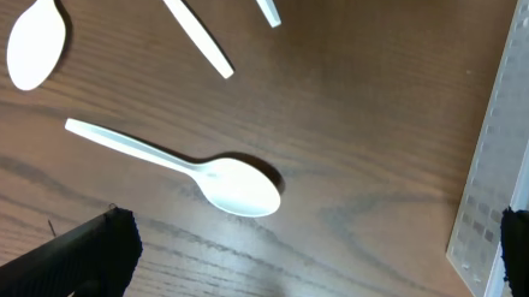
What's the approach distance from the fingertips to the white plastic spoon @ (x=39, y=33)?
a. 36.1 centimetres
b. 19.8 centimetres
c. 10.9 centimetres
b. 19.8 centimetres
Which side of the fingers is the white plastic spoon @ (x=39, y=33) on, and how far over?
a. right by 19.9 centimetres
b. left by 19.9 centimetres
b. left by 19.9 centimetres
